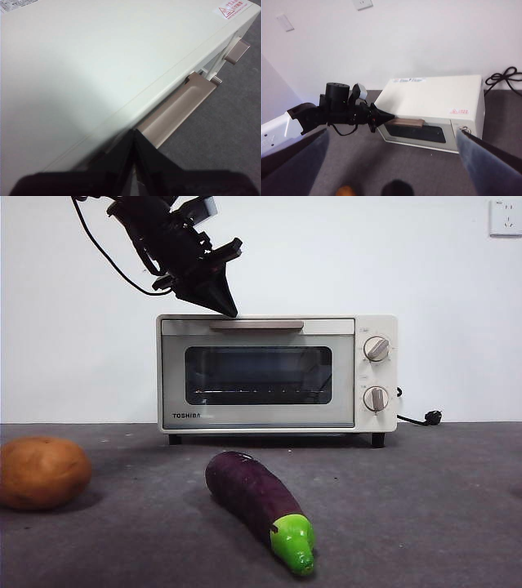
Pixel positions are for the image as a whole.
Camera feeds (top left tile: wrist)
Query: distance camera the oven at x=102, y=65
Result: Roughly 16.1 cm
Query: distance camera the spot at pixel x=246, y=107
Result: Roughly 39.6 cm
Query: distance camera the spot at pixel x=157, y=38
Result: Roughly 18.4 cm
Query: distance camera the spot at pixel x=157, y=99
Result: Roughly 14.9 cm
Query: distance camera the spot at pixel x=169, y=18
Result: Roughly 20.2 cm
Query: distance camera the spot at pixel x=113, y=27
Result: Roughly 18.8 cm
